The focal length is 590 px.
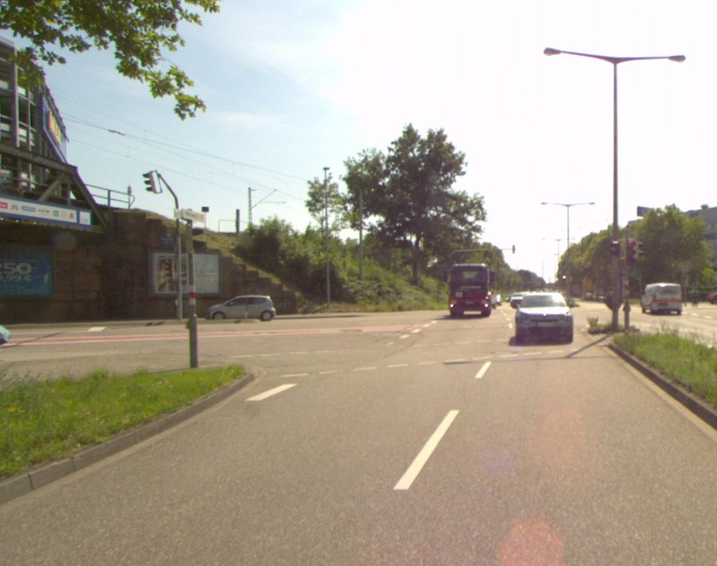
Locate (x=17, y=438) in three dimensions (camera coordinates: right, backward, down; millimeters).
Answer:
(-3151, -6976, 1550)

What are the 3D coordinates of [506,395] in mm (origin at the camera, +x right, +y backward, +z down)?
(2365, -9091, 1816)

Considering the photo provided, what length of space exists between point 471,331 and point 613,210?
25.2ft

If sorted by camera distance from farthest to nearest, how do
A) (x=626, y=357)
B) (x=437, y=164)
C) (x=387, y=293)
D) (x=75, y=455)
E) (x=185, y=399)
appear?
(x=437, y=164) → (x=387, y=293) → (x=626, y=357) → (x=185, y=399) → (x=75, y=455)

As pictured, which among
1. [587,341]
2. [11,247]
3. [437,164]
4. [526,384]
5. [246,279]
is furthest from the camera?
[437,164]

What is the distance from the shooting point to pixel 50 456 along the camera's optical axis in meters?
6.66

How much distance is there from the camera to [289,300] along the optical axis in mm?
42338

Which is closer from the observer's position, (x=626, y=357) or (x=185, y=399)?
(x=185, y=399)

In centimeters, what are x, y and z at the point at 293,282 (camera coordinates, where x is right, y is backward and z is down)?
(-404, -4553, -4)

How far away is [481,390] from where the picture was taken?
32.1 ft

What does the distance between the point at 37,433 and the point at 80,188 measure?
34.1 metres

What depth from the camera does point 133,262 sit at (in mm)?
39886

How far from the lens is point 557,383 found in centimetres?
990

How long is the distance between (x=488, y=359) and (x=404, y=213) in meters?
55.3

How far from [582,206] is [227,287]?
32859 millimetres

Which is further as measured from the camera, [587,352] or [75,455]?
[587,352]

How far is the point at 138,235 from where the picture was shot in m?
40.4

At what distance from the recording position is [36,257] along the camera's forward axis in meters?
38.4

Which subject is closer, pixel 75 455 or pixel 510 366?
pixel 75 455

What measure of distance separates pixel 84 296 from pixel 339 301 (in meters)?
15.1

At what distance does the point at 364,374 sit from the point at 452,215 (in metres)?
60.6

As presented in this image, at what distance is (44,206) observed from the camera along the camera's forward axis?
3541 centimetres

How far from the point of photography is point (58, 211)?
3613 centimetres
